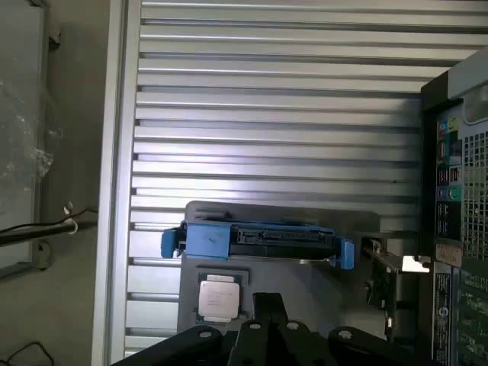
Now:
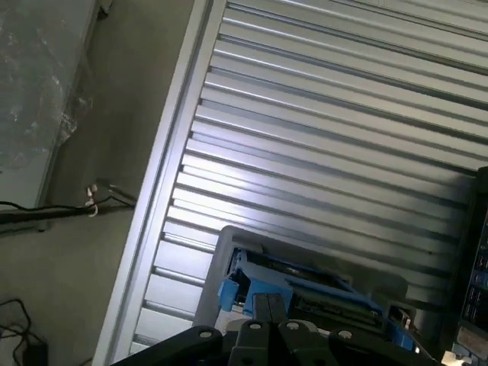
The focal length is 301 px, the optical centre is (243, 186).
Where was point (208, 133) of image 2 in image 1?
[154, 117]
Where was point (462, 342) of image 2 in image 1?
[440, 258]
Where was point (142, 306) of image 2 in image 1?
[127, 298]
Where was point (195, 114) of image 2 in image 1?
[136, 102]
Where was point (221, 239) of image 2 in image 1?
[187, 215]
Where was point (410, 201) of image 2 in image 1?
[365, 137]
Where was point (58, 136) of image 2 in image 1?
[36, 172]
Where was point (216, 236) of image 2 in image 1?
[183, 214]
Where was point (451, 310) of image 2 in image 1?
[426, 232]
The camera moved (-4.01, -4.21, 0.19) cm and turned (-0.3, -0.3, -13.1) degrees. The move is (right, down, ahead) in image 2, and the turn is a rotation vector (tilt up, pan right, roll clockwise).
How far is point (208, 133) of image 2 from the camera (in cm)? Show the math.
Match in image 1: (154, 117)
Lens distortion: small
Without the rotation = (154, 117) rotated by (0.3, 0.3, 13.1) degrees = (174, 97)
Parallax in y = 97 - 133 = -36 px
Pixels from centre = 97 - 186 = -89 px
Depth = (focal length * move down - pixels from centre * move ahead) / parallax = (301 * (-4.21) - (-89) * 0.19) / (-36) = (-1267.21 - (-16.91)) / (-36) = -1250.3 / (-36) = 34.7 cm
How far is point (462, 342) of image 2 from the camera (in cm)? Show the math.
Match in image 1: (440, 258)
Lens distortion: small
Without the rotation = (440, 258) rotated by (0.3, 0.3, 13.1) degrees = (421, 300)
Parallax in y = 300 - 342 = -42 px
Pixels from centre = 300 - 186 = 114 px
Depth = (focal length * move down - pixels from centre * move ahead) / parallax = (301 * (-4.21) - 114 * 0.19) / (-42) = (-1267.21 - 21.66) / (-42) = -1288.87 / (-42) = 30.7 cm
